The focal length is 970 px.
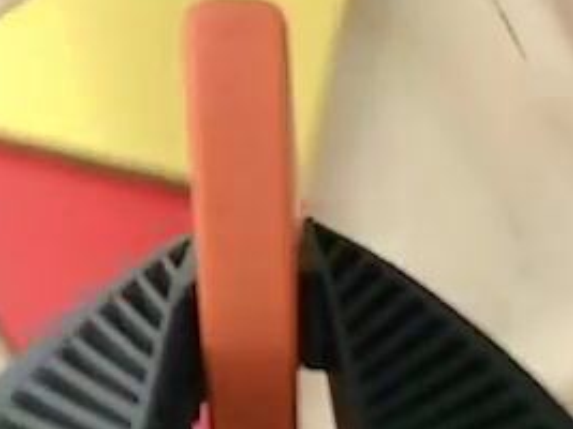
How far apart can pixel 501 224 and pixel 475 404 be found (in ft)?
0.19

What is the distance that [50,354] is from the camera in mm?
98

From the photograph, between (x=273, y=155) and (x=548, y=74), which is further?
(x=548, y=74)

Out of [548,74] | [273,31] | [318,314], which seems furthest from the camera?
[548,74]

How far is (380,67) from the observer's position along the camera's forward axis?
141mm

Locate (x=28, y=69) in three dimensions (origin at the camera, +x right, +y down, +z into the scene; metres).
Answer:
(-0.038, -0.021, 0.143)

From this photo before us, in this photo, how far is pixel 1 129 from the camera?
0.477 ft

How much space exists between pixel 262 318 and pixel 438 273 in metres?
0.06

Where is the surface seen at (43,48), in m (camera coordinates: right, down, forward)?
(-0.036, -0.024, 0.143)

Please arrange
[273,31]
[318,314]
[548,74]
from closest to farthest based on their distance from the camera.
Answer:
[273,31] < [318,314] < [548,74]

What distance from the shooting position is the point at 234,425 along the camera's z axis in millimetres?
105

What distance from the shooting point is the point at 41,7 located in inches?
5.57

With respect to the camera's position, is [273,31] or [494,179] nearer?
[273,31]

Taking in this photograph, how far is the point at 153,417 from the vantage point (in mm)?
93

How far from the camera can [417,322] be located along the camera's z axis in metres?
0.10

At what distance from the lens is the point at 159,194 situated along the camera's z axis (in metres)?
0.15

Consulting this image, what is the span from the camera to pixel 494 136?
0.14 meters

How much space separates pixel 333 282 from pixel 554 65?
0.176ft

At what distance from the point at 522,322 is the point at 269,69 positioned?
77 millimetres

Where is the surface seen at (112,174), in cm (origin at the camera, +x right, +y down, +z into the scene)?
(-2.6, -0.6, 14.6)

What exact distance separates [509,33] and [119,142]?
60 millimetres

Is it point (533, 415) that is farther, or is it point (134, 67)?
point (134, 67)
